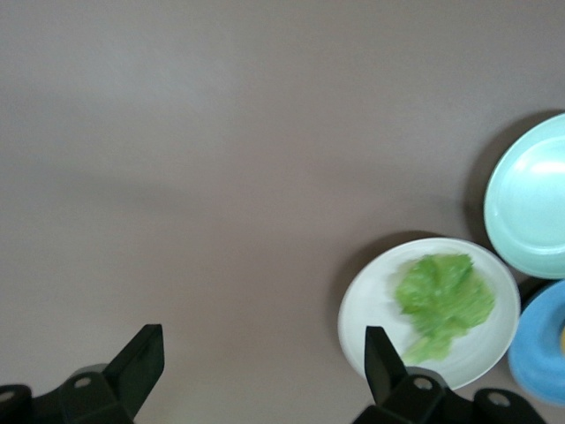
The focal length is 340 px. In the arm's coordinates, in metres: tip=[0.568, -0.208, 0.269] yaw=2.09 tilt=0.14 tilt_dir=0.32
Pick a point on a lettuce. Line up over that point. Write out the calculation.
Lettuce: pixel (445, 298)
Going straight down, the gripper lands at: (282, 217)
Error right in the image: about 0.206 m
Error up in the image: about -0.105 m
Image right, in the arm's axes = (cos(yaw), sin(yaw)) = (cos(2.09), sin(2.09)) = (-0.496, 0.868)
Image up, in the arm's axes = (-sin(yaw), cos(yaw)) = (-0.868, -0.496)
Move = error right * image right + error up * image up = 0.206 * (-0.496, 0.868) + (-0.105) * (-0.868, -0.496) = (-0.011, 0.231) m
Goal = tip + move = (0.568, -0.208) + (-0.011, 0.231) = (0.557, 0.023) m
Length of the move = sqrt((-0.011)^2 + 0.231^2) = 0.231 m
Lined up to begin with (within 0.02 m)? 0.231 >= 0.02, so no
